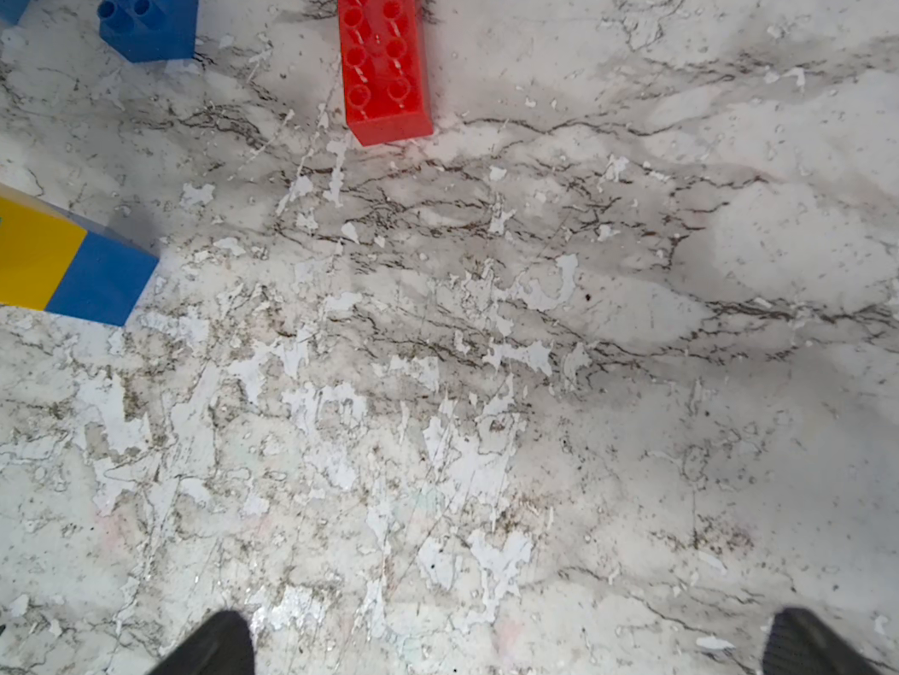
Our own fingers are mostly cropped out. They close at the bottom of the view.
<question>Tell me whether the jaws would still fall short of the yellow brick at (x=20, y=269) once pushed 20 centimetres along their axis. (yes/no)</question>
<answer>No</answer>
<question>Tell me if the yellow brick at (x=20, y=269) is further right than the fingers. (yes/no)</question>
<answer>No</answer>
